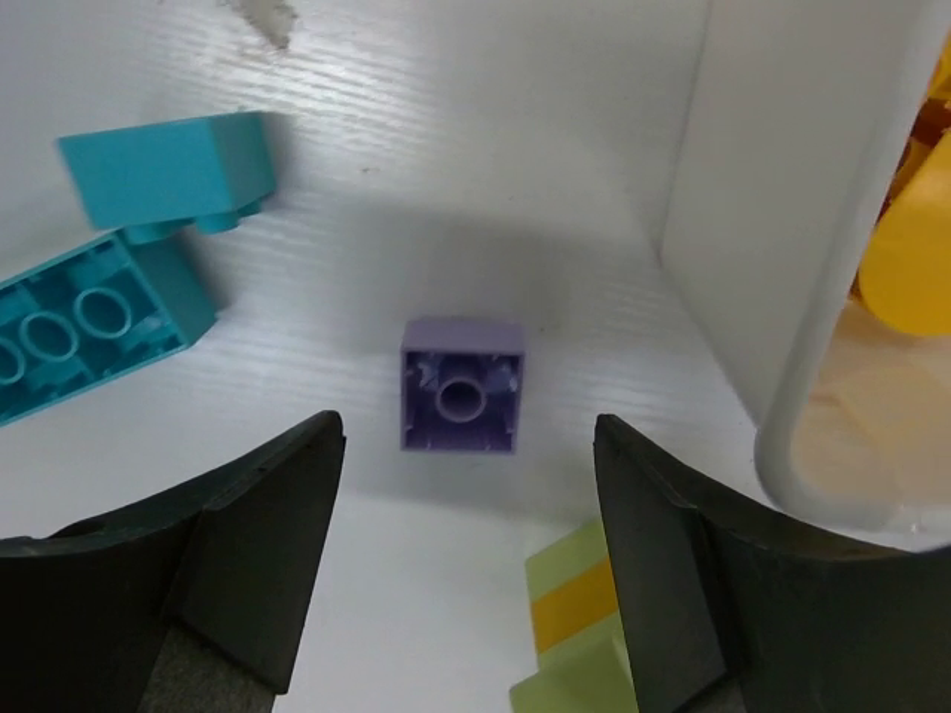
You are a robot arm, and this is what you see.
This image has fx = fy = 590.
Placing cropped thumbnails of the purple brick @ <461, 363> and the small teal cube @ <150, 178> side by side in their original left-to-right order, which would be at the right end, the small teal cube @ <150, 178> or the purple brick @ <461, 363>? The purple brick
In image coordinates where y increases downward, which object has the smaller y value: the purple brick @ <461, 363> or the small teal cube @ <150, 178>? The small teal cube
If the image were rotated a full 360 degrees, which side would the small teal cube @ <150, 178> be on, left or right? Left
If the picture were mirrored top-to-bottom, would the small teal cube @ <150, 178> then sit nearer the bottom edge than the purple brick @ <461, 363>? Yes
